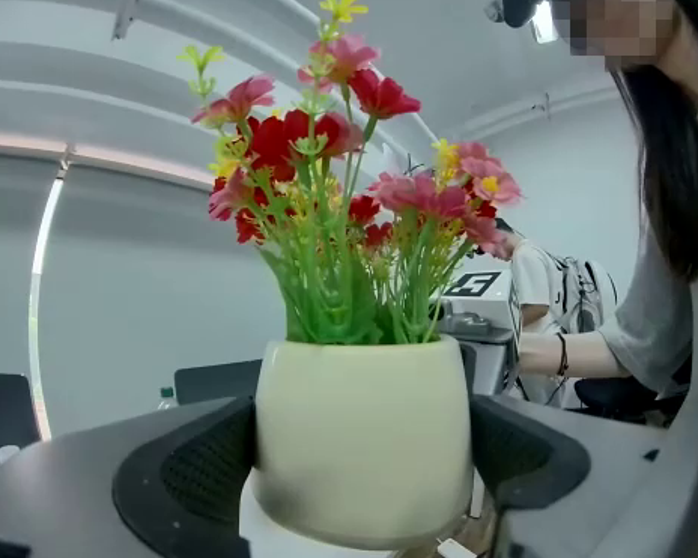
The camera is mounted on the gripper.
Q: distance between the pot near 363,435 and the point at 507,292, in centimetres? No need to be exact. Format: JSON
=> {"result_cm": 18}
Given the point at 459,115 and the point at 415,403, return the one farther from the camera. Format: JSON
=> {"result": "point at 459,115"}
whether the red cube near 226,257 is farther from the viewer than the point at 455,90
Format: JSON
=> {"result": null}
